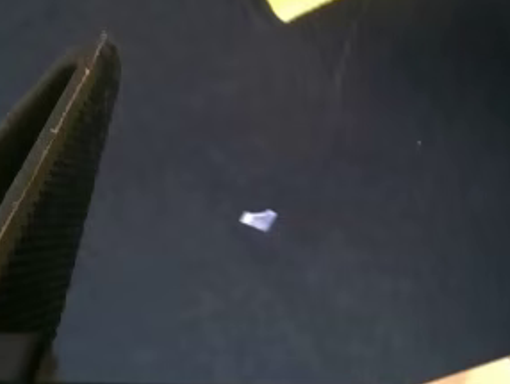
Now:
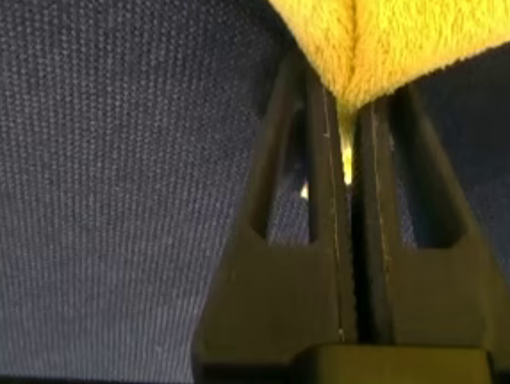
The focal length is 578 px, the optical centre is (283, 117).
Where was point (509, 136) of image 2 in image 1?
[436, 5]
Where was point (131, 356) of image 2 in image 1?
[172, 200]
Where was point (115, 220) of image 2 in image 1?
[170, 67]
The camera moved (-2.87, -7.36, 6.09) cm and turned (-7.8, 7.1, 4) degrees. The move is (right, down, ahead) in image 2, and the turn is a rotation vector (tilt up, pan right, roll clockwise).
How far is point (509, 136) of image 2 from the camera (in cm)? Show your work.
Same point in image 1: (436, 5)
Lens distortion: small
Corrected for the turn = (436, 5) rotated by (7.8, -7.1, -4) degrees = (355, -84)
Disparity in y = -84 − 136 = -220 px
Pixels from centre = -84 − 117 = -201 px
Depth = (focal length × move down − pixels from centre × move ahead) ÷ disparity = (578 × (-7.36) − (-201) × 6.09) ÷ (-220) = (-4254.08 − (-1224.09)) ÷ (-220) = -3029.99 ÷ (-220) = 13.8 cm
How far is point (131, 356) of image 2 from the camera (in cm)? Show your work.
Same point in image 1: (172, 200)
Lens distortion: small
Corrected for the turn = (172, 200) rotated by (7.8, -7.1, -4) degrees = (101, 132)
Disparity in y = 132 − 356 = -224 px
Pixels from centre = 132 − 117 = 15 px
Depth = (focal length × move down − pixels from centre × move ahead) ÷ disparity = (578 × (-7.36) − 15 × 6.09) ÷ (-224) = (-4254.08 − 91.35) ÷ (-224) = -4345.43 ÷ (-224) = 19.4 cm
